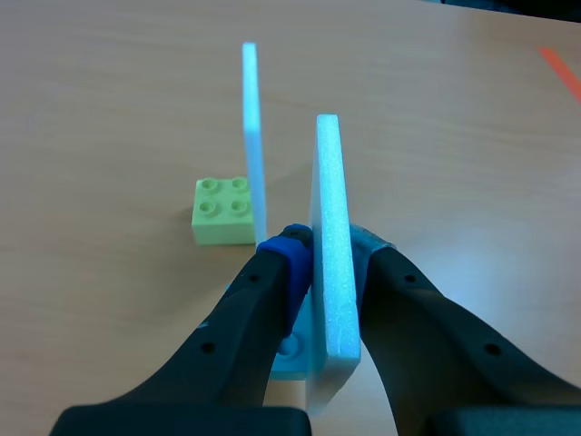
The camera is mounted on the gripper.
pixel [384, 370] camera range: 3.8 inches
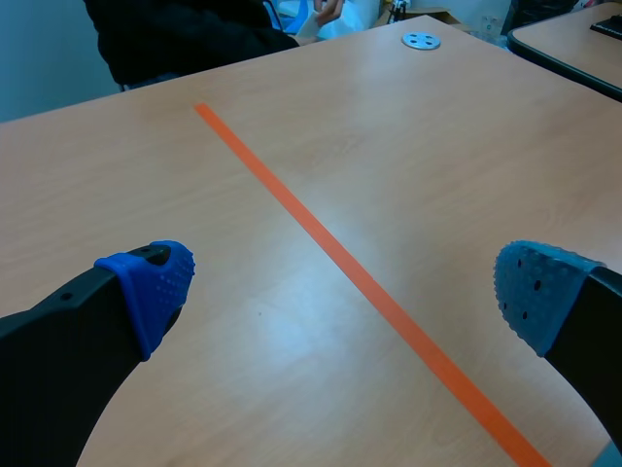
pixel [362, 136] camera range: 19.8 inches
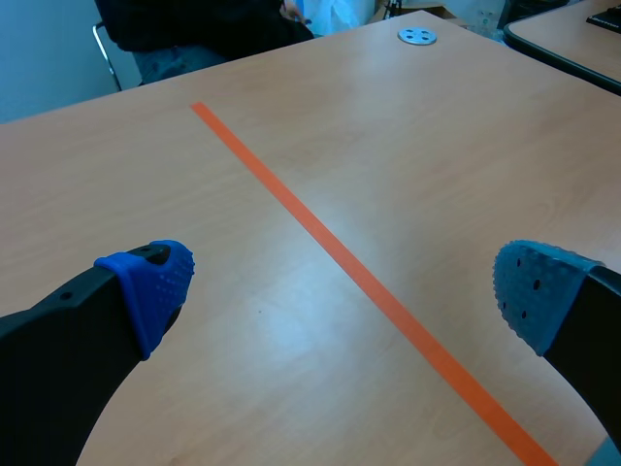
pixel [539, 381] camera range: 12.0 inches
